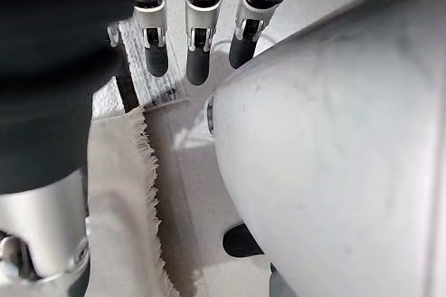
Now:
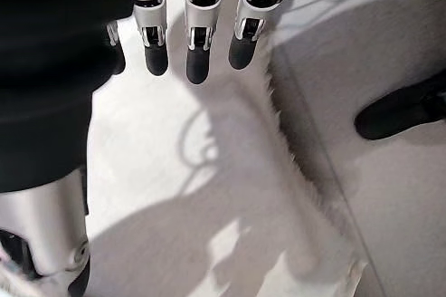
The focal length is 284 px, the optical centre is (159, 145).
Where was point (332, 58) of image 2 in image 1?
[215, 180]
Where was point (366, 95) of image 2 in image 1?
[236, 217]
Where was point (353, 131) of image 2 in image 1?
[220, 245]
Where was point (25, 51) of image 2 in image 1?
on the gripper
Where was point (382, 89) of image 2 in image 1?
[248, 215]
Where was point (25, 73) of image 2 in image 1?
on the gripper
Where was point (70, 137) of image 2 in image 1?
on the gripper
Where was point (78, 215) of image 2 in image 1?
on the gripper
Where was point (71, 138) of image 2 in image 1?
on the gripper
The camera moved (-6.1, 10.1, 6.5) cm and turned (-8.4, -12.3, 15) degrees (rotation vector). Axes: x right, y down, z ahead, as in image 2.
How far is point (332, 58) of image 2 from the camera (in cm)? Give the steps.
Same point in image 1: (215, 180)
Lens distortion: small
Corrected for the turn = (215, 180) rotated by (8.4, 12.3, -15) degrees = (284, 114)
Shift in y = 114 - 58 = 56 px
Pixels from centre = 114 - 145 = -31 px
Depth = (focal length * move down - pixels from centre * move ahead) / shift = (284 * 10.1 - (-31) * 6.5) / 56 = (2868.4 - (-201.5)) / 56 = 3069.9 / 56 = 54.8 cm
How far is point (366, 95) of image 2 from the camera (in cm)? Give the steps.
Same point in image 1: (236, 217)
Lens distortion: small
Corrected for the turn = (236, 217) rotated by (8.4, 12.3, -15) degrees = (316, 147)
Shift in y = 147 - 95 = 52 px
Pixels from centre = 147 - 145 = 2 px
Depth = (focal length * move down - pixels from centre * move ahead) / shift = (284 * 10.1 - 2 * 6.5) / 52 = (2868.4 - 13) / 52 = 2855.4 / 52 = 54.9 cm
